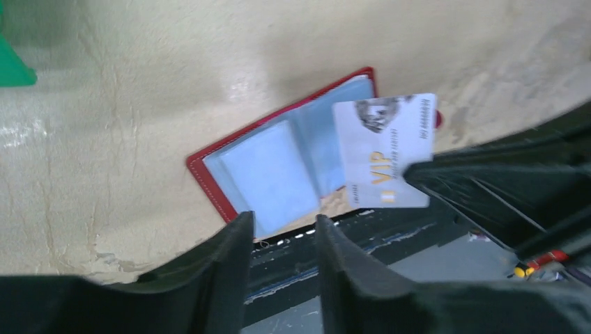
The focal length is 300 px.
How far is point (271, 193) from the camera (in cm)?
24.7
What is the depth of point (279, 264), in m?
0.309
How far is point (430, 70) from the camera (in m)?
0.268
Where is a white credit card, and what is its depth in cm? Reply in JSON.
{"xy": [385, 124], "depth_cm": 16.9}
